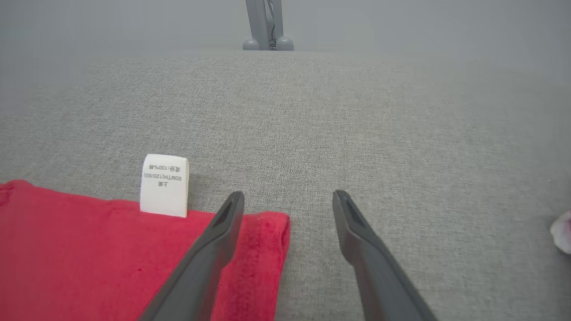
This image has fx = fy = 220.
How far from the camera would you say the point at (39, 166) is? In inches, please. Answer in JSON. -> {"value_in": 6}
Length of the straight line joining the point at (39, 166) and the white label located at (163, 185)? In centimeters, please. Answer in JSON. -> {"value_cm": 12}
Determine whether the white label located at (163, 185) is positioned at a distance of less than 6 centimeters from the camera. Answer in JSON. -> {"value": false}
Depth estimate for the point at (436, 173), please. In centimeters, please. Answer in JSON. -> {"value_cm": 13}
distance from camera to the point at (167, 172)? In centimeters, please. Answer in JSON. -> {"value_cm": 11}
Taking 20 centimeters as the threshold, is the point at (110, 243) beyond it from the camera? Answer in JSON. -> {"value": false}
